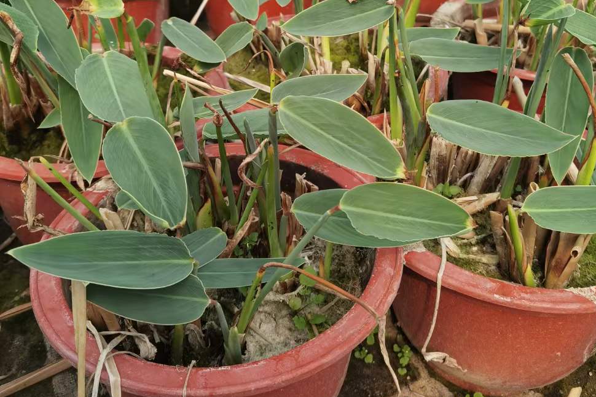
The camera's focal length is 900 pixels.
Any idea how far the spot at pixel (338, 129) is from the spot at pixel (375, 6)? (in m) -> 0.137 m
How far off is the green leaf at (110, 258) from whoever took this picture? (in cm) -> 73.9 cm
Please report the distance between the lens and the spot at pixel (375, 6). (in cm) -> 83.4 cm
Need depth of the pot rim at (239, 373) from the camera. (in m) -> 0.787 m
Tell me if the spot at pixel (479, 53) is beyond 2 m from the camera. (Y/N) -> N
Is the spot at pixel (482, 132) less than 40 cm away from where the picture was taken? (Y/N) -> N
